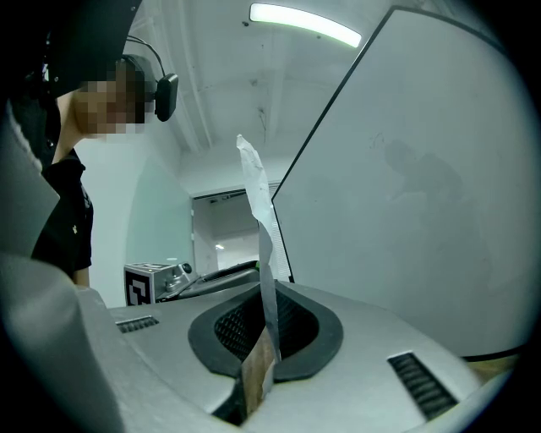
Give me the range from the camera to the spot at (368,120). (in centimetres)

Roughly 25.1 centimetres from the viewpoint.

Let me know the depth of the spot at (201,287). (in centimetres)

13.2 centimetres or so.

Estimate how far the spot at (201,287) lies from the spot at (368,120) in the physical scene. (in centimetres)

About 51.2 centimetres.

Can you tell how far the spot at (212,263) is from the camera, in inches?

It's 103.0 inches away.

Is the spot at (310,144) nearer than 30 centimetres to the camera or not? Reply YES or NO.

NO

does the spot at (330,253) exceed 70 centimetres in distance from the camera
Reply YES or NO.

NO

